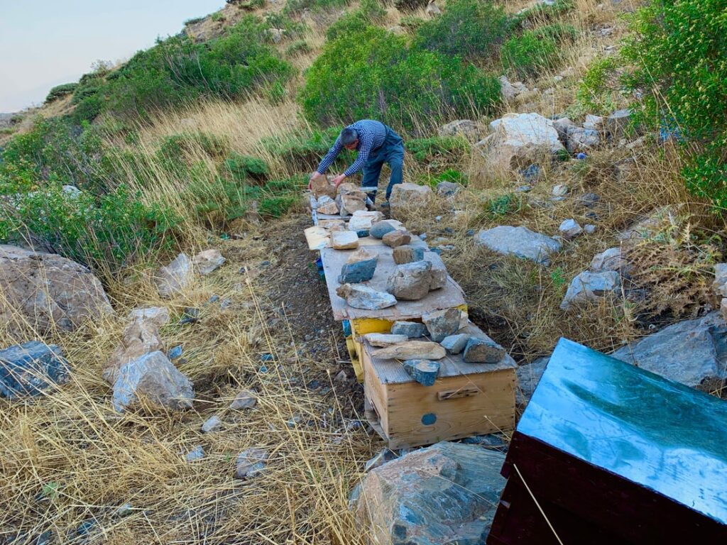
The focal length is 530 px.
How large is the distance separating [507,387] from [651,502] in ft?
4.26

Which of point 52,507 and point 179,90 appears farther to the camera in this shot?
point 179,90

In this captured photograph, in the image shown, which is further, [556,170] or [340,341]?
[556,170]

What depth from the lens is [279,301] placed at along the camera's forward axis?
464cm

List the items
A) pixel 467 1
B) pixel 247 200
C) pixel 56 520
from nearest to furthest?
1. pixel 56 520
2. pixel 247 200
3. pixel 467 1

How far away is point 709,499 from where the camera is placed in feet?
4.22

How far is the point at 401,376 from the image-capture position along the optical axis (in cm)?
253

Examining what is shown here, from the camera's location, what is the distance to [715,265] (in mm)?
3119

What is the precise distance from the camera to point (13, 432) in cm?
309

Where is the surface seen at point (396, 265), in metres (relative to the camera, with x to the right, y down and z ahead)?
(0.24, -0.05, 3.89)

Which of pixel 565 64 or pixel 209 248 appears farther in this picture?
pixel 565 64

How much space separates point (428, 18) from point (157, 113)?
23.2 ft

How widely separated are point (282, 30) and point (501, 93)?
11.6 meters

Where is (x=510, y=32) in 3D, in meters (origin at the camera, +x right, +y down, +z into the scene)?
(2.99, -4.88, 10.77)

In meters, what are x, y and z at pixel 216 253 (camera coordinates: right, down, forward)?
(-1.61, -0.21, 5.79)

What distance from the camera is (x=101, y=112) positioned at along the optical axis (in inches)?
539

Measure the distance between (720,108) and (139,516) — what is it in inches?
154

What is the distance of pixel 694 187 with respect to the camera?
11.0 ft

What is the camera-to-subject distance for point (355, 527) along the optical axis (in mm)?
2117

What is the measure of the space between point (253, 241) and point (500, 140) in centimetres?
314

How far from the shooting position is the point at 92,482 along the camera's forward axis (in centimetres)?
275

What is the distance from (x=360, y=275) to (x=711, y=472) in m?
2.43

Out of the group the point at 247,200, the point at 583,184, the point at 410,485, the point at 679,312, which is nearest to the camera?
the point at 410,485
